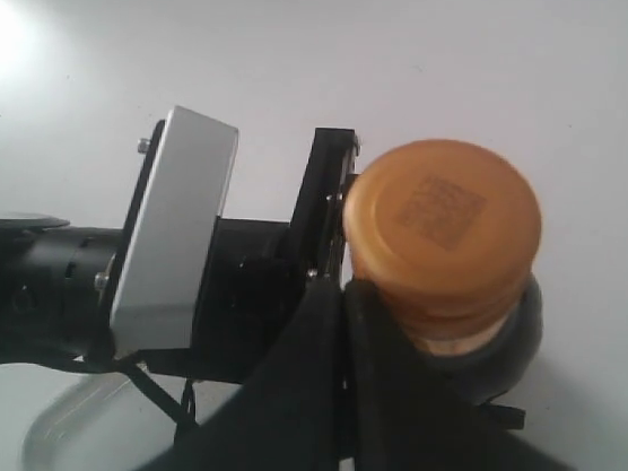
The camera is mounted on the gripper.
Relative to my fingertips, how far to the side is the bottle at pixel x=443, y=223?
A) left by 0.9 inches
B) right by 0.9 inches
B)

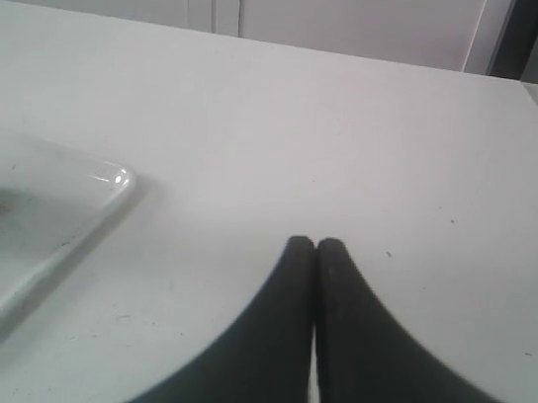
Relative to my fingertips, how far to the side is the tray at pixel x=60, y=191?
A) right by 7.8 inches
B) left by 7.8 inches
B)

